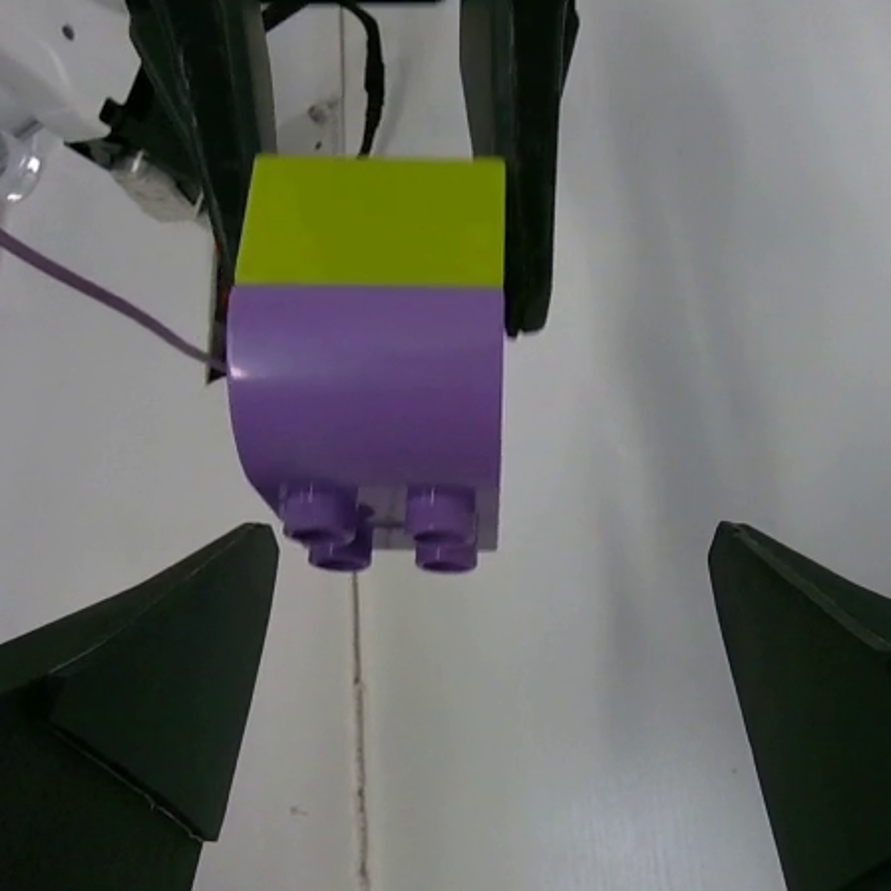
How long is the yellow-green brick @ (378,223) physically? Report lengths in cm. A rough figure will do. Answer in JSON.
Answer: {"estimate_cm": 3}
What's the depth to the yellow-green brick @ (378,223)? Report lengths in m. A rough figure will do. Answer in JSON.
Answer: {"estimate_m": 0.09}
